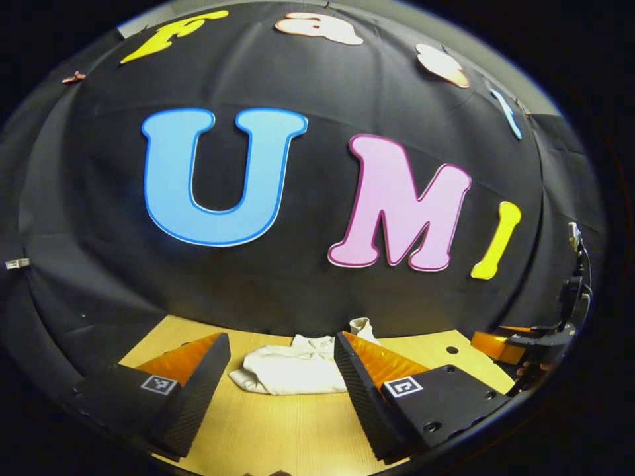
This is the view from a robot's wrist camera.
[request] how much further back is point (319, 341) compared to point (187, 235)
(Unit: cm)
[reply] 16.9 cm
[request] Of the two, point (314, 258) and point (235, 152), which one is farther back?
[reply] point (314, 258)
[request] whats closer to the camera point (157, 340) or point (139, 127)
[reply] point (139, 127)
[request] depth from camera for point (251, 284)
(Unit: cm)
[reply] 44.9 cm
